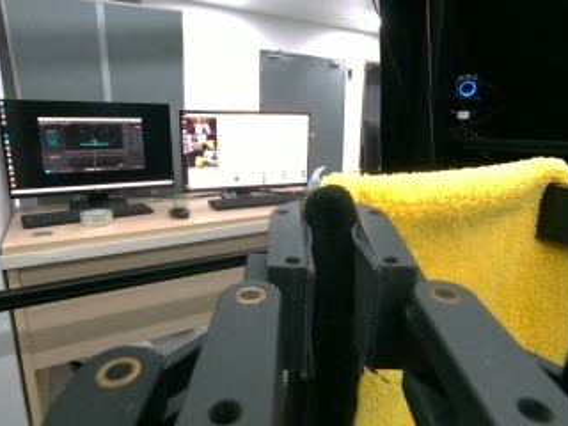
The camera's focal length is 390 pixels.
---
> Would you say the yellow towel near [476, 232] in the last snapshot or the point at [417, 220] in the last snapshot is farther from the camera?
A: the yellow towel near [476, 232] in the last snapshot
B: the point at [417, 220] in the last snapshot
A
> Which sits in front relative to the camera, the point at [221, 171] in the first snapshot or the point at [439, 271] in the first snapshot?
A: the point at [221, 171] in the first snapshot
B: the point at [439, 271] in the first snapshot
B
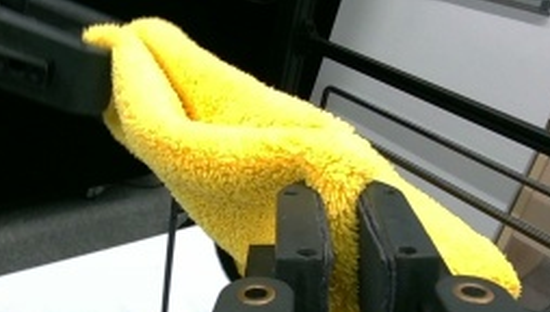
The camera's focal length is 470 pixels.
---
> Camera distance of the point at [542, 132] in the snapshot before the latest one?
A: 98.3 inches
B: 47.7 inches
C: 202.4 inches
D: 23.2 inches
B
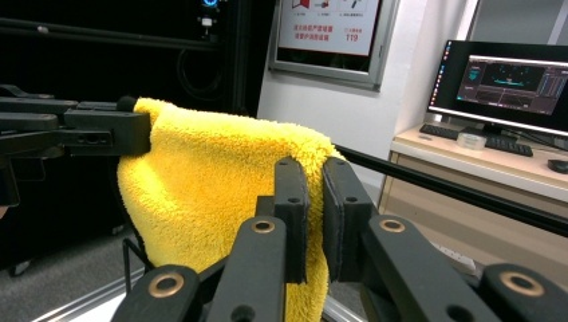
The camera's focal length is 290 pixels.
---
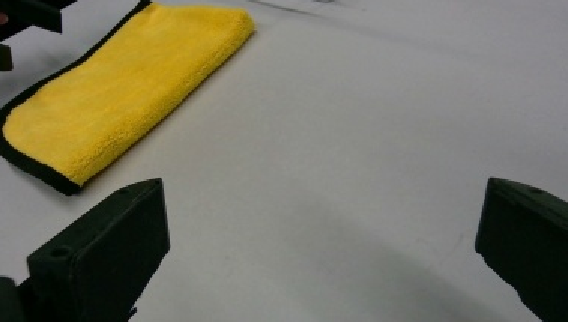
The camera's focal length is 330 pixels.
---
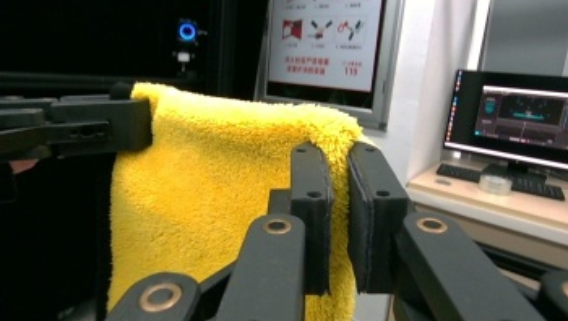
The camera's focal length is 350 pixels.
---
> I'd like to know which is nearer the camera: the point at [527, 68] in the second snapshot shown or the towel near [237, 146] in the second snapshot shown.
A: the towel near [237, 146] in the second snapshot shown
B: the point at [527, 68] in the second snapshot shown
A
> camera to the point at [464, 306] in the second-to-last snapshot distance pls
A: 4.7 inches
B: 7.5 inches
A
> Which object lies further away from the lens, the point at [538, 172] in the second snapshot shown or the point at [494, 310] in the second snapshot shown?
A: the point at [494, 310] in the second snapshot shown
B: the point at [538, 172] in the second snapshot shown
B
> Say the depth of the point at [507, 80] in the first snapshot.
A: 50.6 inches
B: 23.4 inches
A
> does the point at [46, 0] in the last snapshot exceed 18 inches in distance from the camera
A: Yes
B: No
A
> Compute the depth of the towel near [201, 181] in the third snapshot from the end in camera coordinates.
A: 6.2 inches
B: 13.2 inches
A
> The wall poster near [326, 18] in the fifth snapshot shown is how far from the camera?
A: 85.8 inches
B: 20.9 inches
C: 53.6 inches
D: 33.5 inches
C
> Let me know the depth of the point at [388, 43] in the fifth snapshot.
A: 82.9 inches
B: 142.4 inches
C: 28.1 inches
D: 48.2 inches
D
